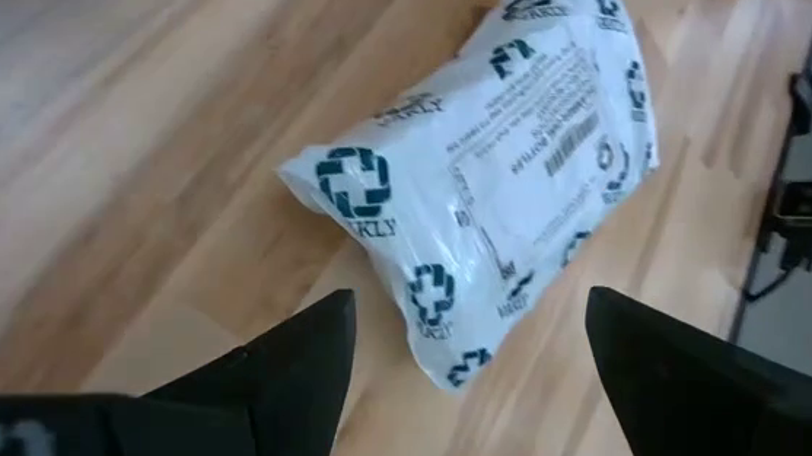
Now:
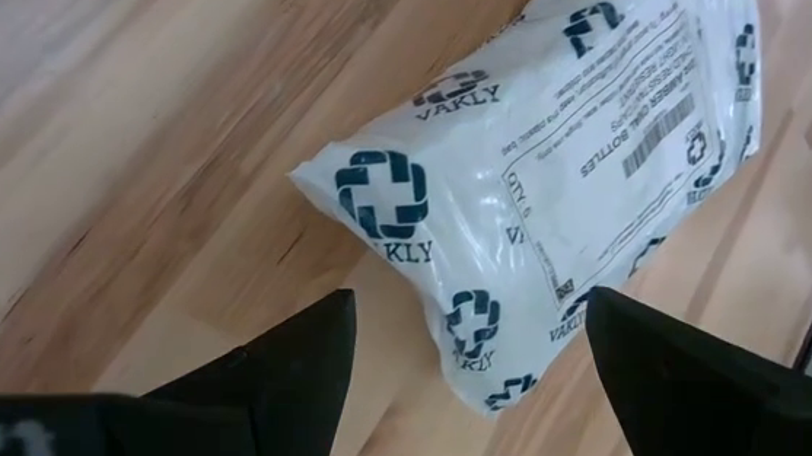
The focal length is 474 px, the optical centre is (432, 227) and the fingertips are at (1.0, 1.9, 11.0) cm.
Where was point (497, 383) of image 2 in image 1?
[457, 354]
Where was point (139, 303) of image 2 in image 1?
[142, 290]
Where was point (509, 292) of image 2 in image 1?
[461, 268]
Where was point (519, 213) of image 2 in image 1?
[464, 200]
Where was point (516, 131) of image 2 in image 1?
[457, 134]
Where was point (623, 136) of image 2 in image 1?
[543, 142]
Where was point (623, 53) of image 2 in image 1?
[536, 77]
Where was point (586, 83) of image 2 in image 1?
[509, 99]
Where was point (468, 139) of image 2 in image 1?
[420, 138]
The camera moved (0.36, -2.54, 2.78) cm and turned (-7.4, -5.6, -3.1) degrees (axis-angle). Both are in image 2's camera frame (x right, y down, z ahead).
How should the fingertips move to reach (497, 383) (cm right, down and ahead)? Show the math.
Match in image 1: (457, 354)
Lens distortion: small
Without the rotation = (457, 354) rotated by (7.4, 5.6, 3.1) degrees = (497, 293)
Shift in y = 293 - 383 = -90 px
Pixels from centre = 293 - 227 = 66 px
Depth = (focal length · move down - pixels from centre · move ahead) / shift = (474 · (-2.54) - 66 · 2.78) / (-90) = (-1203.96 - 183.48) / (-90) = -1387.44 / (-90) = 15.4 cm
Right of the camera = (x - centre x) · depth / focal length = (497 - 432) · 15.4 / 474 = 2.1 cm
Down from the camera = (y - centre y) · depth / focal length = (383 - 227) · 15.4 / 474 = 5.1 cm
Offset = (right, down, depth) - fingertips = (2.1, 5.1, 15.4) - (1.0, 1.9, 11.0) = (1.1, 3.2, 4.4) cm
Between the fingers? no
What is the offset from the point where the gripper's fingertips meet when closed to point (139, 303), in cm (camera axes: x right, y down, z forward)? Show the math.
Match in image 1: (142, 290)
Lens distortion: small
Without the rotation = (142, 290) rotated by (7.4, 5.6, 3.1) degrees = (203, 213)
Shift in y = 213 - 303 = -90 px
Pixels from centre = 213 - 227 = -14 px
Depth = (focal length · move down - pixels from centre · move ahead) / shift = (474 · (-2.54) - (-14) · 2.78) / (-90) = (-1203.96 - (-38.92)) / (-90) = -1165.04 / (-90) = 12.9 cm
Right of the camera = (x - centre x) · depth / focal length = (139 - 432) · 12.9 / 474 = -8.0 cm
Down from the camera = (y - centre y) · depth / focal length = (303 - 227) · 12.9 / 474 = 2.1 cm
Offset = (right, down, depth) - fingertips = (-8.0, 2.1, 12.9) - (1.0, 1.9, 11.0) = (-9.0, 0.2, 1.9) cm
Between the fingers? no
